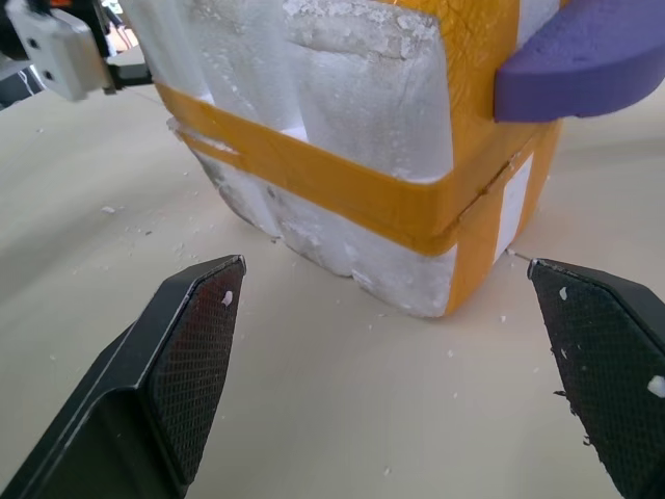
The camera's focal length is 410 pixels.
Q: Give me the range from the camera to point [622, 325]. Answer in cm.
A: 6.8 cm
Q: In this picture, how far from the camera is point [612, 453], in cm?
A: 7.1 cm
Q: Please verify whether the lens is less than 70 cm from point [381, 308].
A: yep
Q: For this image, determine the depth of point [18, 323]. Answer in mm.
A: 351 mm
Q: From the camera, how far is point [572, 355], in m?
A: 0.084 m
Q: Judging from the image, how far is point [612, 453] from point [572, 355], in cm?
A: 1.9 cm
